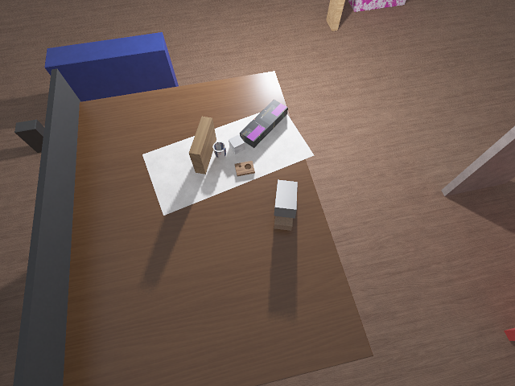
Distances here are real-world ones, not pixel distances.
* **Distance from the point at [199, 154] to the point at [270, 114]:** 35 cm
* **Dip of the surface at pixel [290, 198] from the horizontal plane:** 24 deg
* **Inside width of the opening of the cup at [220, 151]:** 4 cm
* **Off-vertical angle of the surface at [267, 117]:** 90 deg
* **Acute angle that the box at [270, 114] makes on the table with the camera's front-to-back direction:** 39 deg
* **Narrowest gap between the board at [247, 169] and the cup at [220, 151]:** 5 cm
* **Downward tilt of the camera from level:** 63 deg
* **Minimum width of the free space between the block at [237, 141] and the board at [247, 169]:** 5 cm
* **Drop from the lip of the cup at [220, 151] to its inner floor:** 5 cm
